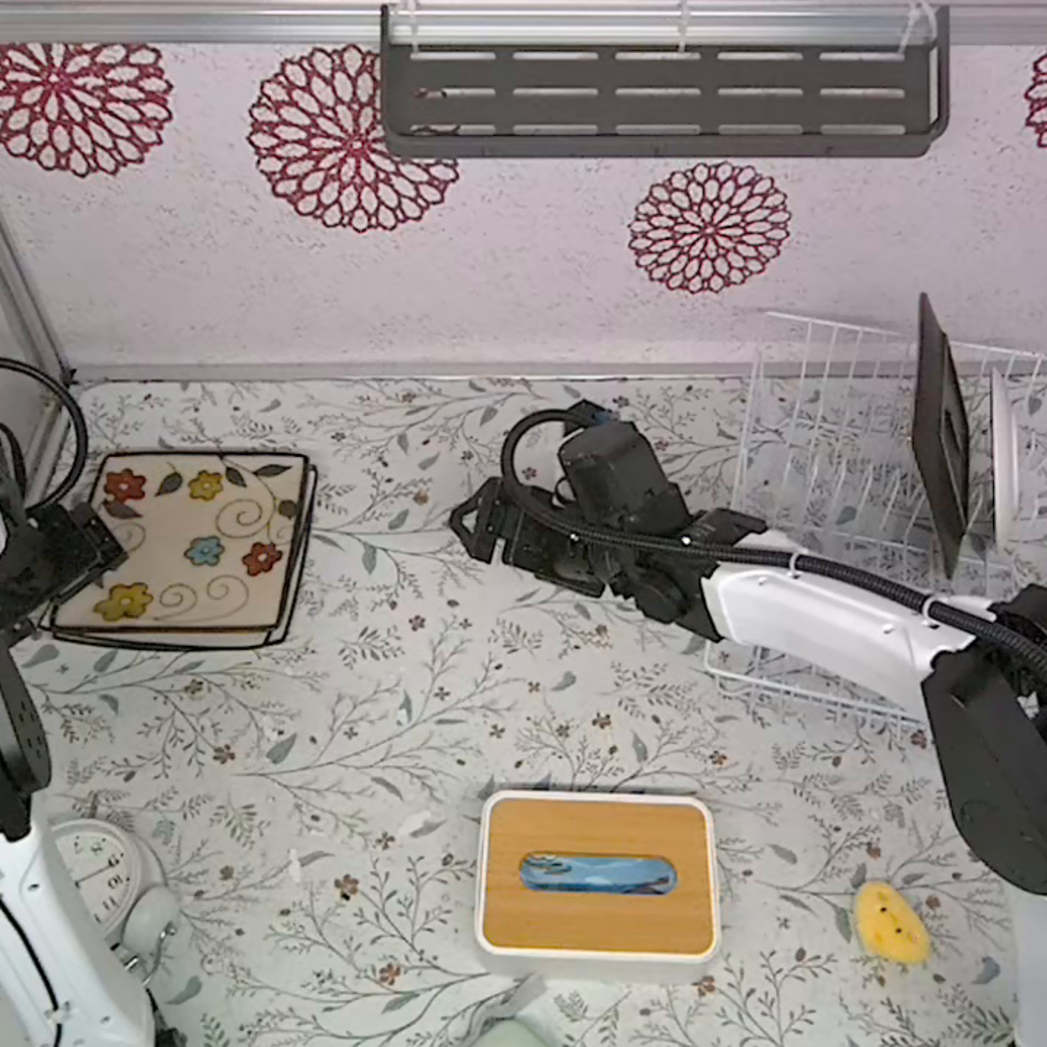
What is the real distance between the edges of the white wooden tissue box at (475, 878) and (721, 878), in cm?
18.5
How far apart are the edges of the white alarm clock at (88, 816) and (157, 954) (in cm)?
12.0
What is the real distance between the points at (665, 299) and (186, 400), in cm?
54.6
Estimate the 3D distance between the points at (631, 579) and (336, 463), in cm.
50.7
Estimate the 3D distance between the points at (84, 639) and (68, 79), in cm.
51.1
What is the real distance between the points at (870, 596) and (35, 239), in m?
0.93
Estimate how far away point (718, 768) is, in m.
0.94
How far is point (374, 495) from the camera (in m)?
1.12
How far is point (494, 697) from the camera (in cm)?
98.4
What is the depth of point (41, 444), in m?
1.23
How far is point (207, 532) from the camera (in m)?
1.06
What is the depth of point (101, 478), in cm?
108.3
